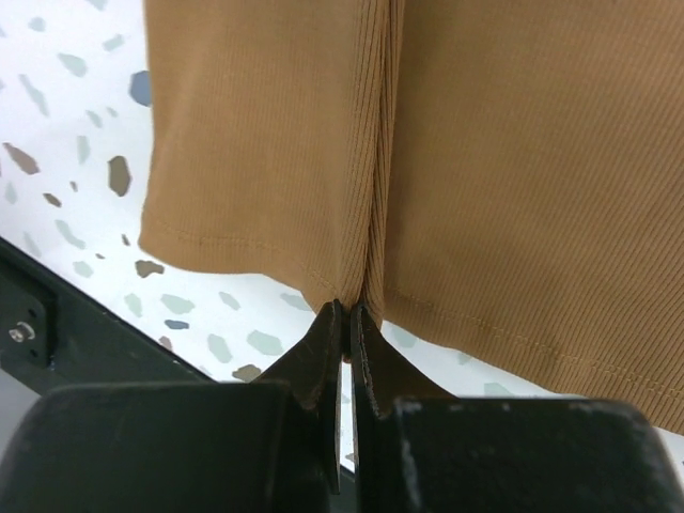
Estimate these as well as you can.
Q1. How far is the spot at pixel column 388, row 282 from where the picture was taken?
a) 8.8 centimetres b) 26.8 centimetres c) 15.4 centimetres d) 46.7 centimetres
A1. c)

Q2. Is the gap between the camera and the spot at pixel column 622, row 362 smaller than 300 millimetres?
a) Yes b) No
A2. a)

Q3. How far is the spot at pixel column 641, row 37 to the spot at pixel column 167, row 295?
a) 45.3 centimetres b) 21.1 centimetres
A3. b)

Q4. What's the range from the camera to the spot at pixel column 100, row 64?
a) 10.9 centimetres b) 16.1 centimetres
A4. b)

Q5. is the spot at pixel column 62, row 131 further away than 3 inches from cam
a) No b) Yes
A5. b)

